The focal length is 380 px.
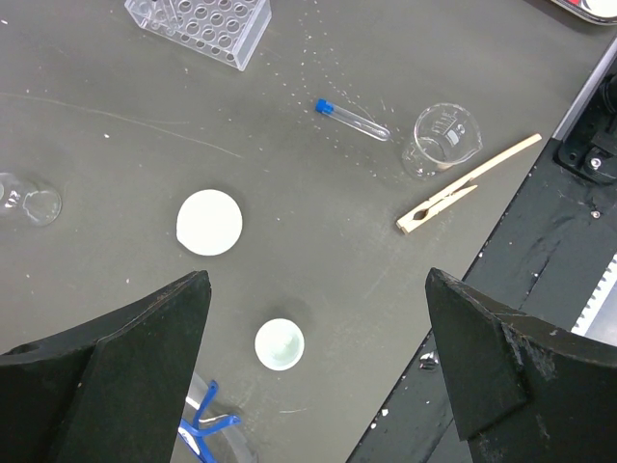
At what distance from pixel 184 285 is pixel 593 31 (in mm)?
519

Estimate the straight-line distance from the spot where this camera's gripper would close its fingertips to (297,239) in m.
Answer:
0.245

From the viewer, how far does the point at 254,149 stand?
0.406m

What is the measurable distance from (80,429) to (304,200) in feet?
1.106

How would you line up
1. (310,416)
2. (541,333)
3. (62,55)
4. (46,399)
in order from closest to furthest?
(46,399) → (541,333) → (310,416) → (62,55)

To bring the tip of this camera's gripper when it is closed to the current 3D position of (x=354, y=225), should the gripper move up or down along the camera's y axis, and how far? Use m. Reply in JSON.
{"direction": "up", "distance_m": 0.026}

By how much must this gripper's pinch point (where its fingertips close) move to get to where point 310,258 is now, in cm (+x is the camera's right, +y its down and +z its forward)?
(-0.4, 0.9, 24.2)

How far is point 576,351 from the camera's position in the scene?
7.1cm

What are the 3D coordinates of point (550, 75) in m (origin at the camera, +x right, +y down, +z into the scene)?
(0.262, -0.173, 0.411)

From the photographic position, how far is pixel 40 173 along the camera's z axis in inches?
16.00

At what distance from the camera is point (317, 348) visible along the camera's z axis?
0.380 meters

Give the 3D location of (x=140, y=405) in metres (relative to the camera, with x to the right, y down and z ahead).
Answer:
(-0.043, 0.043, 0.093)

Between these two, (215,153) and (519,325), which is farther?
(215,153)

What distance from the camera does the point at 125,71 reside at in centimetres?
41.9

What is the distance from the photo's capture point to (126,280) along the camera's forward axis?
1.283 ft

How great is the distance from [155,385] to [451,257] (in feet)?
1.122

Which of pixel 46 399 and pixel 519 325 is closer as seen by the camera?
pixel 46 399

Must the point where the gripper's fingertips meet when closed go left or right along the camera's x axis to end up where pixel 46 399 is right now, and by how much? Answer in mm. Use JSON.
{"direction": "left", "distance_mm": 45}

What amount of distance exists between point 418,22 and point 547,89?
0.159 metres

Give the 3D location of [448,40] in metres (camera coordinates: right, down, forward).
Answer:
(0.152, -0.214, 0.418)

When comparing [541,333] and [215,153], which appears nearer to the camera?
[541,333]

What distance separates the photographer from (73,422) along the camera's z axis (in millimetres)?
69

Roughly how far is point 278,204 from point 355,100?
14.1cm

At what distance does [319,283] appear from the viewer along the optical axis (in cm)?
38.8

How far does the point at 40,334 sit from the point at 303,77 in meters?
0.388

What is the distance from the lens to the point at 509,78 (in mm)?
411

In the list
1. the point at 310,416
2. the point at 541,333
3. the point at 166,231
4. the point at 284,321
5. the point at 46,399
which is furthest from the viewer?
the point at 166,231
